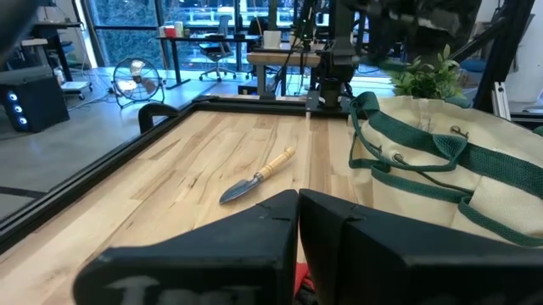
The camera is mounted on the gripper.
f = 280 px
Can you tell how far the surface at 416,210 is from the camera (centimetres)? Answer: 23.2 cm
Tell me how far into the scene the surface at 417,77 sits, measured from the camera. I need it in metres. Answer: 0.575 m
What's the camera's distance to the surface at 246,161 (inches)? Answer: 19.8 in
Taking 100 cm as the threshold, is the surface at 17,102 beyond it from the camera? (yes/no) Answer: yes
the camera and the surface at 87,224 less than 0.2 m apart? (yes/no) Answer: no
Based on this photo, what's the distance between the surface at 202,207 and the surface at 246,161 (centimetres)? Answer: 14.7 cm
